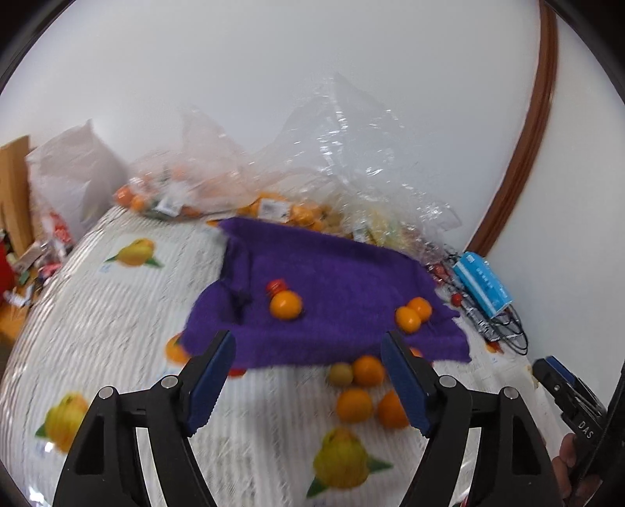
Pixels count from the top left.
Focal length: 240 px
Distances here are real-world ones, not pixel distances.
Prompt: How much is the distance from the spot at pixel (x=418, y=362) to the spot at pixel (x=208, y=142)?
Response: 13 in

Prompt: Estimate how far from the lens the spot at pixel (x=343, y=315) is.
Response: 12 in

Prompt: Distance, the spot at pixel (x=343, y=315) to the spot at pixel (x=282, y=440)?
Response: 7 in

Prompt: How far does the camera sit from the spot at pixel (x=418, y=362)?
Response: 3 in

